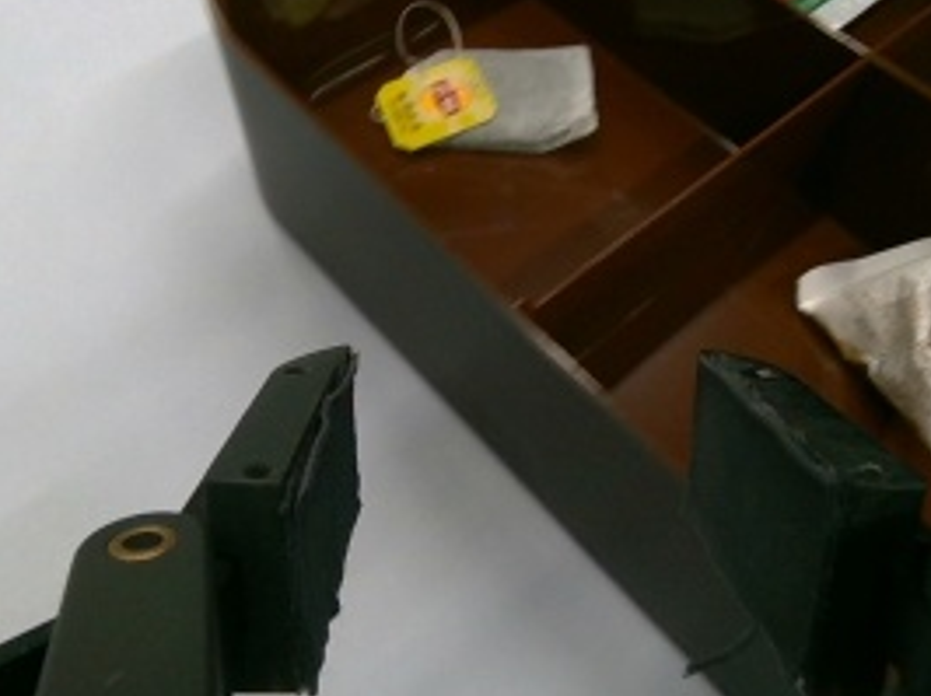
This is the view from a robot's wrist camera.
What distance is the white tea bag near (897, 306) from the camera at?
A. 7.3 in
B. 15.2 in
A. 7.3 in

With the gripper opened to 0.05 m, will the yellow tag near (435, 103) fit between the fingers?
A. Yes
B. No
A. Yes

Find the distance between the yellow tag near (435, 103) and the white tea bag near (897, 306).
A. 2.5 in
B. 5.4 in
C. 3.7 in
B. 5.4 in

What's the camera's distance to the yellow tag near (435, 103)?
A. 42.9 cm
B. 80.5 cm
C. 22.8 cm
C. 22.8 cm

